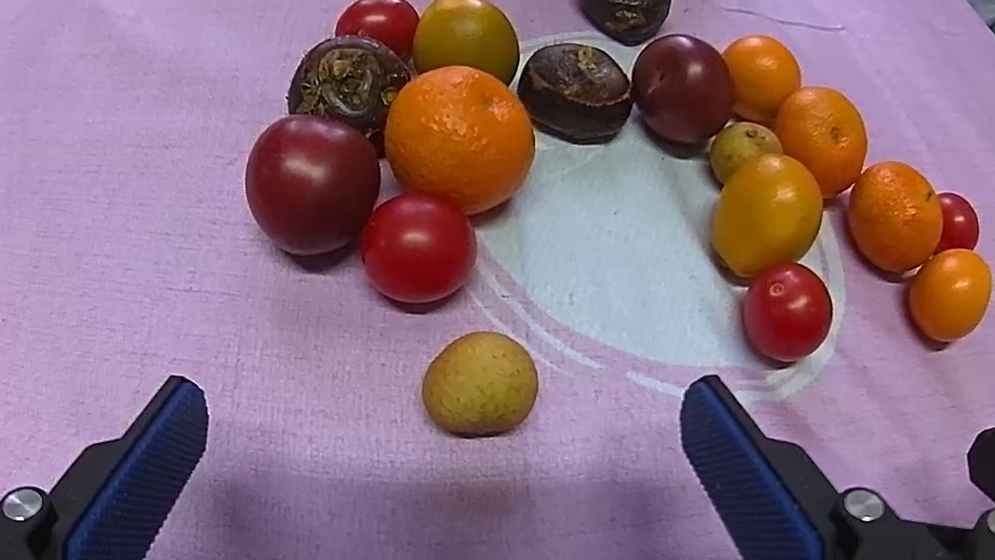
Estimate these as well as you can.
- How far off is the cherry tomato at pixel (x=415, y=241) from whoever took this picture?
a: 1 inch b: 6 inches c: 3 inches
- b
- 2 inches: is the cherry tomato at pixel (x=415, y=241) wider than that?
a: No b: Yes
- a
